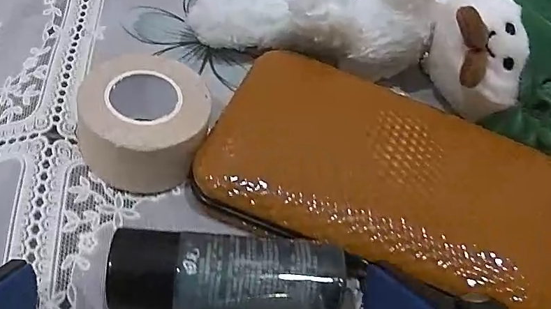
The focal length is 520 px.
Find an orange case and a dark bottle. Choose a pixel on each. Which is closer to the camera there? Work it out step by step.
Orange case: at (387, 178), depth ~ 17.2 cm
Dark bottle: at (224, 282), depth ~ 14.0 cm
Compare the depths: 14.0 < 17.2
Answer: dark bottle
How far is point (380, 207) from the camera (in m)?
0.165
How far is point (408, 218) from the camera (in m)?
0.162
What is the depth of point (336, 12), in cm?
19.9
